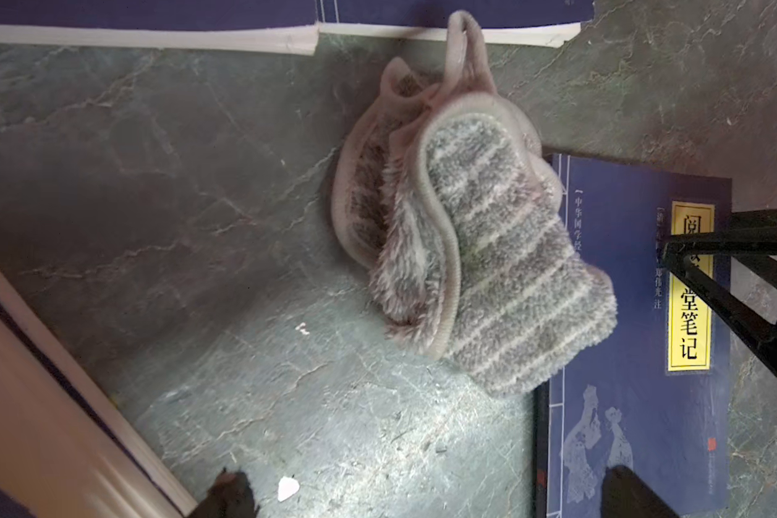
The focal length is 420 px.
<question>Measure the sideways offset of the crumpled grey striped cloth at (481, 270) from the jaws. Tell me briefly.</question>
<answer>Should be 18 millimeters right.</answer>
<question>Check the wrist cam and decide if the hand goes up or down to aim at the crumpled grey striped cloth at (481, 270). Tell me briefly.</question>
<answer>I'd say up.</answer>
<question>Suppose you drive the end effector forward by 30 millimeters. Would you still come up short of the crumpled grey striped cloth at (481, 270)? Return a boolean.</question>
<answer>true</answer>
